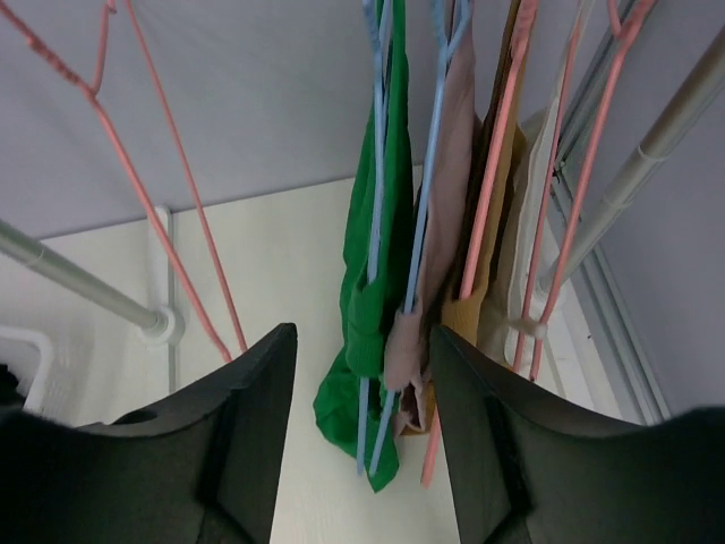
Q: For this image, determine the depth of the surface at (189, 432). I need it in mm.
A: Approx. 65 mm.
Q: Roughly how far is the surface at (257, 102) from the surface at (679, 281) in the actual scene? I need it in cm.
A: Approx. 52.8 cm.
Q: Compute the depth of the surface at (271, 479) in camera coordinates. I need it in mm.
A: Approx. 110 mm.
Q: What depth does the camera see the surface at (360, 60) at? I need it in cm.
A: Approx. 48.3 cm.
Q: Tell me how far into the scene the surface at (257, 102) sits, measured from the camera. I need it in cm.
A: Approx. 51.2 cm.
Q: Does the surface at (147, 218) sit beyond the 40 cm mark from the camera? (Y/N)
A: Y.
